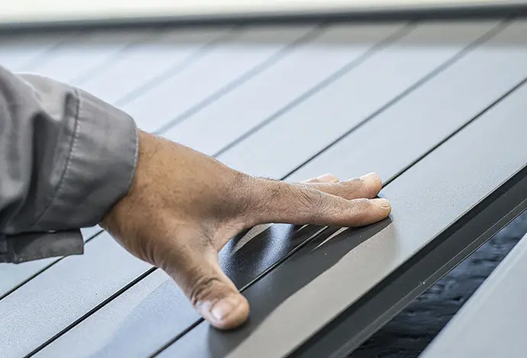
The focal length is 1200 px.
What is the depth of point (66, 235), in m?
0.79
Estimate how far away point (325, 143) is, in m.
1.02
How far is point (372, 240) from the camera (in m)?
0.84
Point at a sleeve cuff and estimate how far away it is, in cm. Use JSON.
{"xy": [93, 166], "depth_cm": 76.2}
